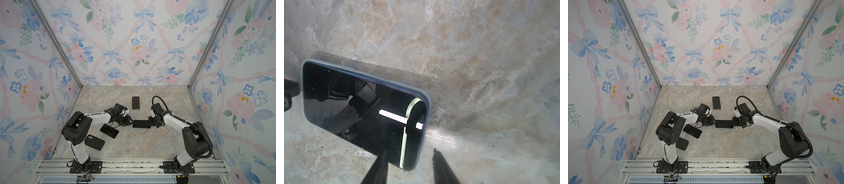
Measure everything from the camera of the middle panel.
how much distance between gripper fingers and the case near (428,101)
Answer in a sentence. Measured from the fingertips, the case near (428,101) is 4.6 centimeters away.
